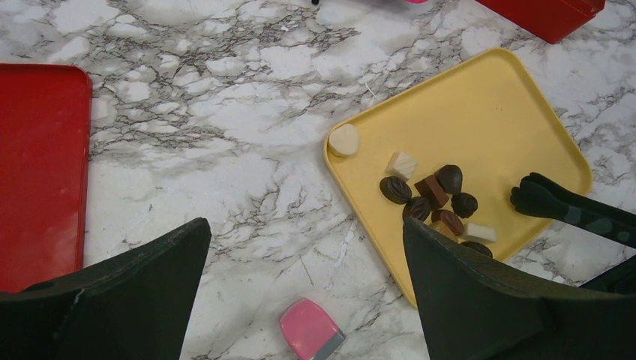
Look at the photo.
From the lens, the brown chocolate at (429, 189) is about 34.3 cm away.
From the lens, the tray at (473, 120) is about 39.8 cm away.
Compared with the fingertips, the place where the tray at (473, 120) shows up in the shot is higher.
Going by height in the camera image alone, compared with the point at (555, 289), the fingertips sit higher.
